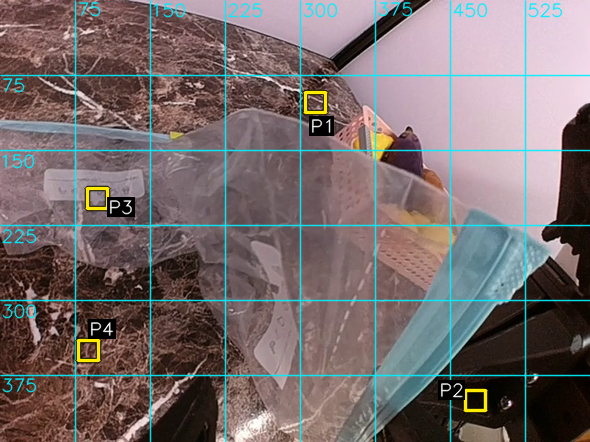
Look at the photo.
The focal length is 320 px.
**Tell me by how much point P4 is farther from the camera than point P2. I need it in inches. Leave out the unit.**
2.7

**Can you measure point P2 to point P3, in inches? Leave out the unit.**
11.1

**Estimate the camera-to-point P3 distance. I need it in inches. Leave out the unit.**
8.8

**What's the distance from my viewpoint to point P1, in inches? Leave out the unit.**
21.4

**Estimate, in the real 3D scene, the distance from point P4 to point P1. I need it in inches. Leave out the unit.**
20.2

